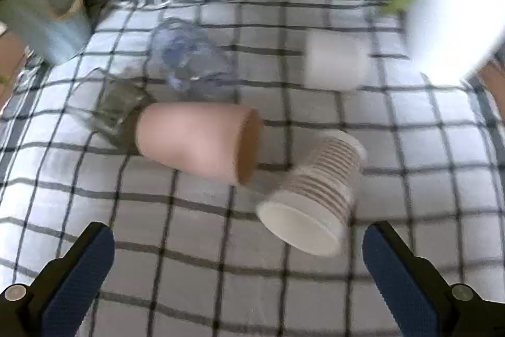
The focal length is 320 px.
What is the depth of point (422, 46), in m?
0.333
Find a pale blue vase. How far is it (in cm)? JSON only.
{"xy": [45, 13], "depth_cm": 35.7}
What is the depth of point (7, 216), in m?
0.318
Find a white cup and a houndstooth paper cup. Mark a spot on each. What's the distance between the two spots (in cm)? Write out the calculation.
White cup: at (336, 61), depth ~ 31.3 cm
Houndstooth paper cup: at (307, 212), depth ~ 22.1 cm
Gap in the image plane ~ 14.0 cm
Depth gap = 31.3 - 22.1 = 9.2 cm
Straight-line distance = sqrt(gap in the image plane**2 + depth gap**2) = sqrt(14.0**2 + 9.2**2) = 16.8 cm
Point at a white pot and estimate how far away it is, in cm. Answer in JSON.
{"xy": [456, 23], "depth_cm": 26.3}
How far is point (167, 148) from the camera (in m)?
0.289
